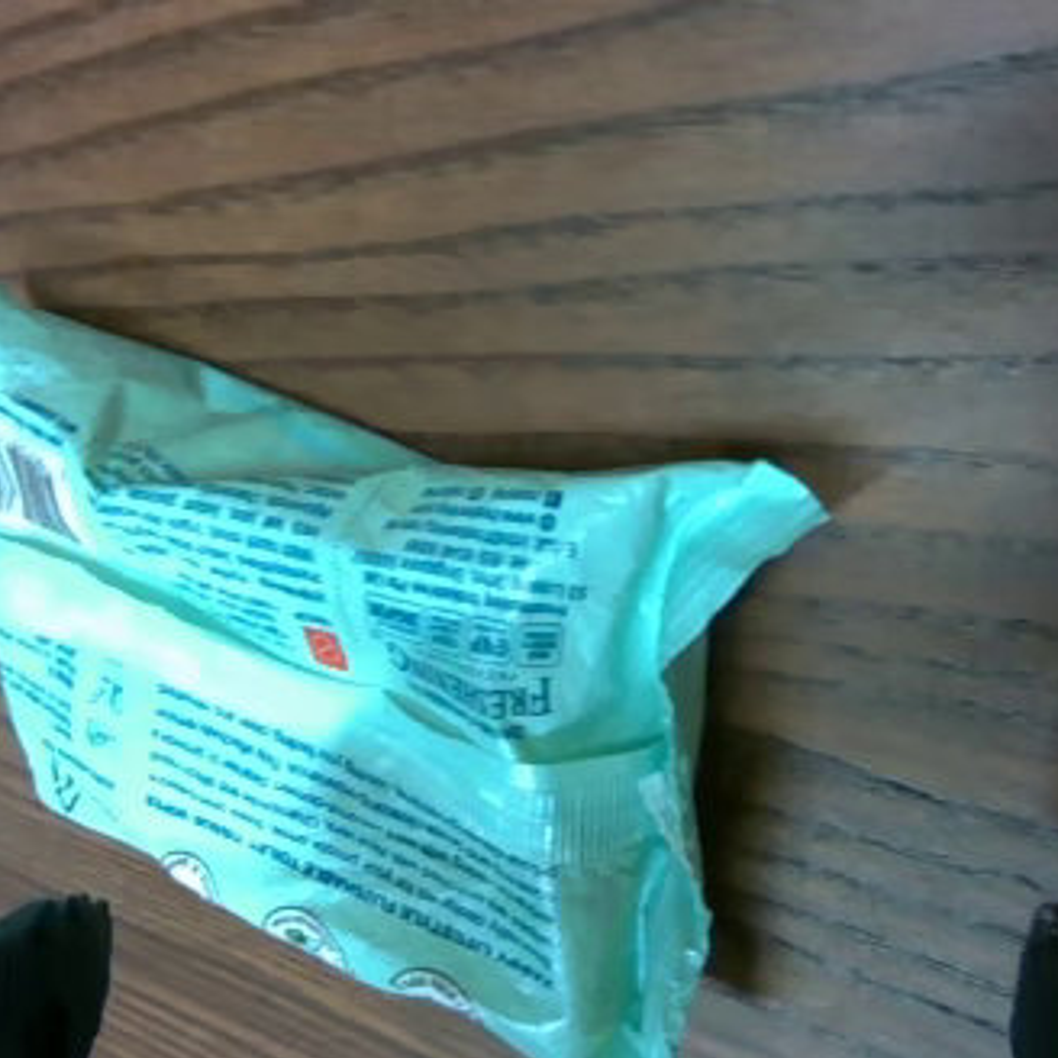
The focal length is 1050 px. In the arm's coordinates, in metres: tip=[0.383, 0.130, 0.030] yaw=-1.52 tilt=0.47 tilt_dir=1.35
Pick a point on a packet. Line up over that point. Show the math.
Packet: at (349, 643)
Going straight down, the gripper lands at: (606, 887)
Offset right in the picture ≈ -0.029 m
Offset up in the picture ≈ 0.021 m
Picture right, in the arm's axes = (cos(yaw), sin(yaw)) = (cos(-1.52), sin(-1.52)) = (0.051, -0.999)
Picture up, in the arm's axes = (-sin(yaw), cos(yaw)) = (0.999, 0.051)
Move = offset right * picture right + offset up * picture up = -0.029 * (0.051, -0.999) + 0.021 * (0.999, 0.051) = (0.019, 0.030) m
Goal = tip + move = (0.383, 0.130) + (0.019, 0.030) = (0.402, 0.160) m
Length of the move = sqrt(0.019^2 + 0.030^2) = 0.036 m
Lined up to begin with (within 0.02 m)? 0.036 >= 0.02, so no
